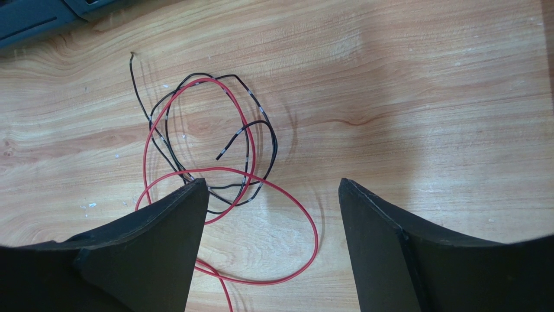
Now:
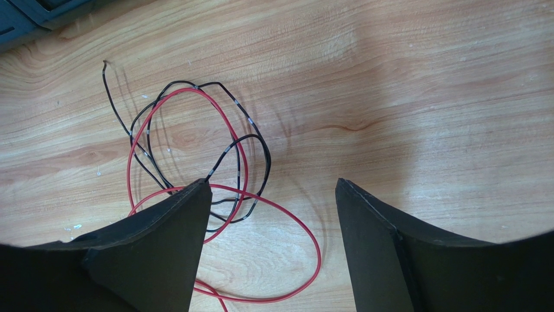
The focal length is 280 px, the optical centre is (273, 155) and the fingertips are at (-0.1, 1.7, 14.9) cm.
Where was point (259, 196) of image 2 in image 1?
[264, 181]
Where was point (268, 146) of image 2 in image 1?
[276, 136]
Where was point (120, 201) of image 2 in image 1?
[134, 182]
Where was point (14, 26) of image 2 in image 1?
[57, 16]
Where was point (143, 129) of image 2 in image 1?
[161, 116]
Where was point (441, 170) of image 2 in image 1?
[434, 165]
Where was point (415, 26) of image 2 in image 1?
[415, 33]
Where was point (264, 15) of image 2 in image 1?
[279, 17]
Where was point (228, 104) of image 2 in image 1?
[242, 96]
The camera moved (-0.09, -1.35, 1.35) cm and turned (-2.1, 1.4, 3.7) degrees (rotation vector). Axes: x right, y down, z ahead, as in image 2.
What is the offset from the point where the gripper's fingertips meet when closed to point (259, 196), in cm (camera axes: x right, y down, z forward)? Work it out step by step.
Same point in image 1: (264, 181)
Lens distortion: small
Corrected for the turn = (264, 181) rotated by (2.1, -1.4, -3.7) degrees = (259, 171)
Disparity in y = 171 - 196 = -25 px
Pixels from centre = 171 - 155 = 16 px
Depth = (focal length * move down - pixels from centre * move ahead) / disparity = (280 * (-1.35) - 16 * 1.35) / (-25) = (-378 - 21.6) / (-25) = -399.6 / (-25) = 16.0 cm
Right of the camera = (x - centre x) * depth / focal length = (259 - 273) * 16.0 / 280 = -0.8 cm
Down from the camera = (y - centre y) * depth / focal length = (196 - 155) * 16.0 / 280 = 2.3 cm
From the fingertips = (right, down, depth) - fingertips = (-0.8, 2.3, 16.0) - (-0.1, 1.7, 14.9) = (-0.7, 0.6, 1.1) cm
Between the fingers? maybe
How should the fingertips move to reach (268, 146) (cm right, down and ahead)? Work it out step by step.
Same point in image 1: (276, 136)
Lens distortion: small
Corrected for the turn = (276, 136) rotated by (2.1, -1.4, -3.7) degrees = (268, 126)
Disparity in y = 126 - 146 = -20 px
Pixels from centre = 126 - 155 = -29 px
Depth = (focal length * move down - pixels from centre * move ahead) / disparity = (280 * (-1.35) - (-29) * 1.35) / (-20) = (-378 - (-39.15)) / (-20) = -338.85 / (-20) = 16.9 cm
Right of the camera = (x - centre x) * depth / focal length = (268 - 273) * 16.9 / 280 = -0.3 cm
Down from the camera = (y - centre y) * depth / focal length = (146 - 155) * 16.9 / 280 = -0.5 cm
From the fingertips = (right, down, depth) - fingertips = (-0.3, -0.5, 16.9) - (-0.1, 1.7, 14.9) = (-0.2, -2.2, 2.0) cm
Between the fingers? no
